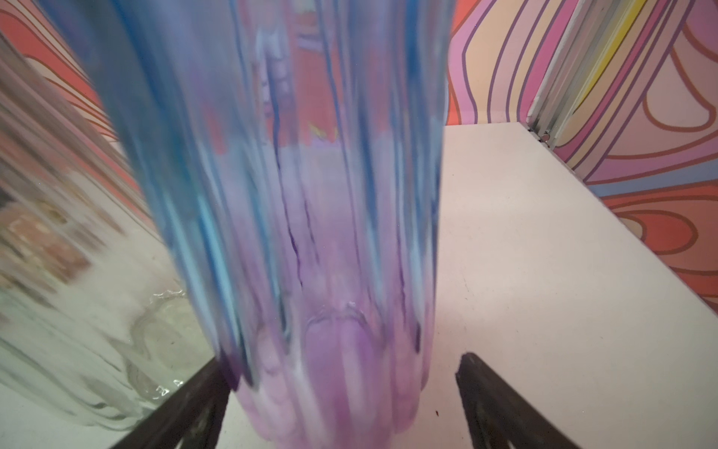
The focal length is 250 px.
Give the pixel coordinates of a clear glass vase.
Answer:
(58,272)

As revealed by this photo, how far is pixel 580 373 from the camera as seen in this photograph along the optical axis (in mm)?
153

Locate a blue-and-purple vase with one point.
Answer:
(310,194)

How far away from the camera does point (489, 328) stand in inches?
6.80

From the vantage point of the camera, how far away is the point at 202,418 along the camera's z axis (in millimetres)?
73

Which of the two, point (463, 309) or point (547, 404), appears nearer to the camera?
point (547, 404)

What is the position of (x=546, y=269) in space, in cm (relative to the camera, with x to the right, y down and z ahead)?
(16.2, 3.4, 20.0)

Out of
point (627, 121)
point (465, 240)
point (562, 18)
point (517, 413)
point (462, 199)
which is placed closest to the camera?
point (517, 413)

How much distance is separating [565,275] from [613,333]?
43 mm

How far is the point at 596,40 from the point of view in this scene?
0.31 meters

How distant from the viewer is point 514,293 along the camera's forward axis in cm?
18.8

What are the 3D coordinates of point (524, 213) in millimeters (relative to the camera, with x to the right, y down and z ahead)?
(173, -9, 241)

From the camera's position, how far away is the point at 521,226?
0.23 meters

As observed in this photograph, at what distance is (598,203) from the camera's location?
244mm

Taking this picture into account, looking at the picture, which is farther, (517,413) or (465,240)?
(465,240)

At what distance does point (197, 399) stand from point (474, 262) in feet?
0.67

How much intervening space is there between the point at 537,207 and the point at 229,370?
0.937ft

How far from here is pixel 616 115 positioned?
0.30m

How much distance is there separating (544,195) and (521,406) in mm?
256
